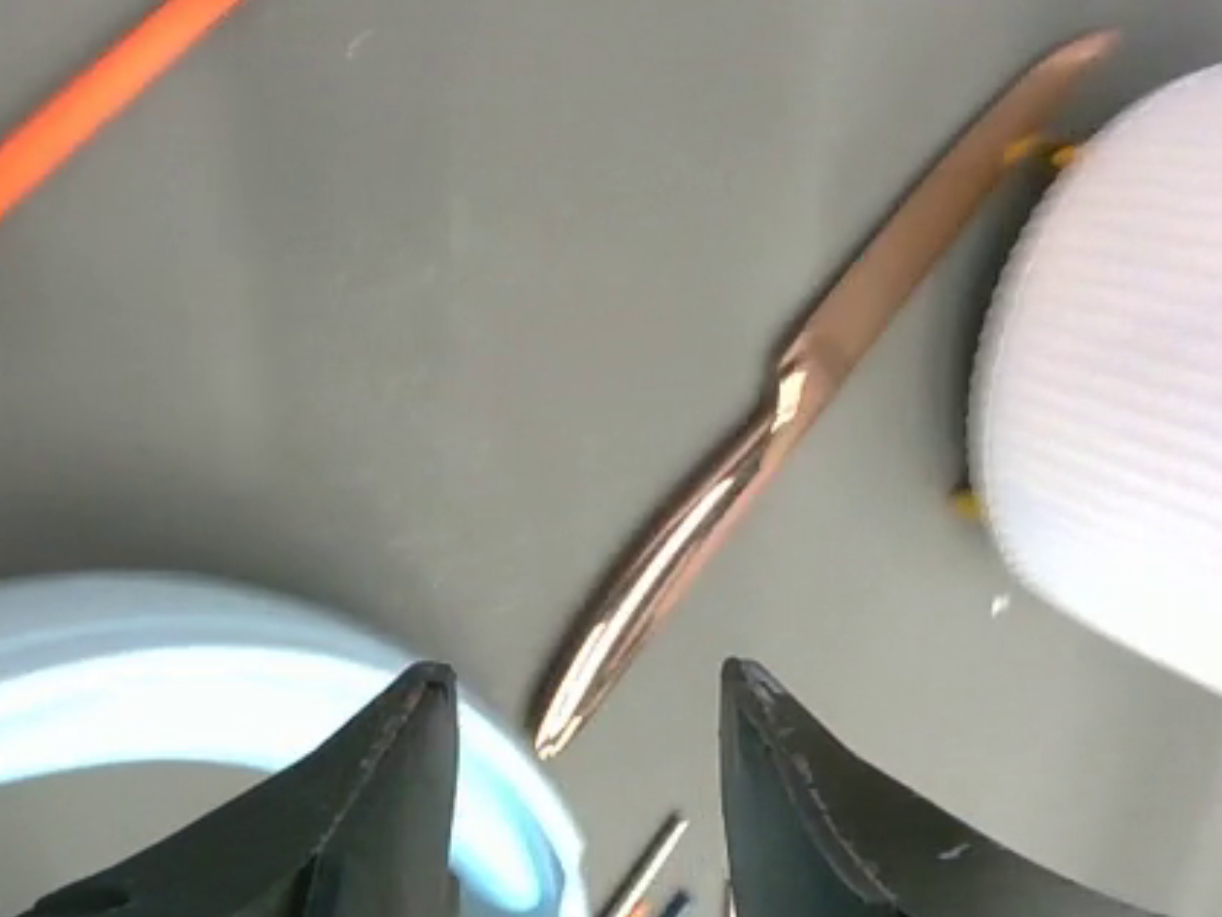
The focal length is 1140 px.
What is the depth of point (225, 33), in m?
0.182
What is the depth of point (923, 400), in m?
0.294
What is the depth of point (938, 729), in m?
0.349
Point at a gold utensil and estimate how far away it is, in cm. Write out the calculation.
Location: (915, 237)
Edges: (535, 726), (1067, 44)
Span in the image = sqrt((1067 - 535)**2 + (726 - 44)**2) = 865 px
True span ~ 20.8 cm
Depth = focal length * true span / span in the image = 1140 * 20.8 / 865 = 27.4 cm
